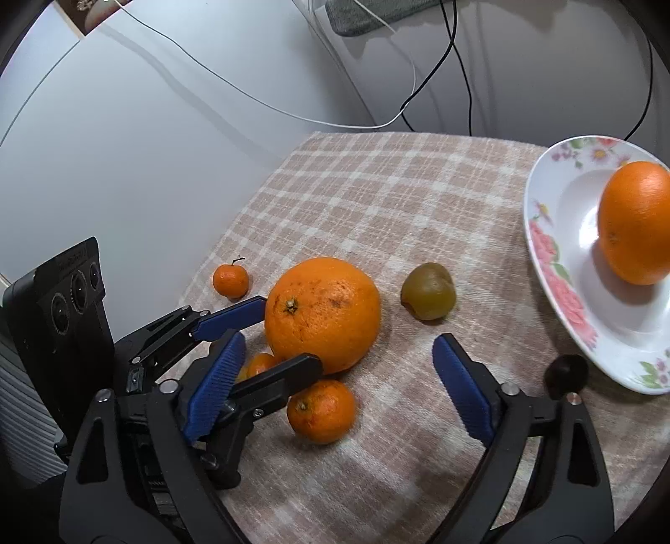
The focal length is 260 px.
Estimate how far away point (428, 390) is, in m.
0.12
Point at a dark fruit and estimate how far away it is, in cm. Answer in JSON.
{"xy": [426, 293], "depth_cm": 13.1}
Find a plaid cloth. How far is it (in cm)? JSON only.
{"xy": [387, 203], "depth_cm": 21.5}
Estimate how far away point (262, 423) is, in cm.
15.7
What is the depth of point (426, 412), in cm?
11.7
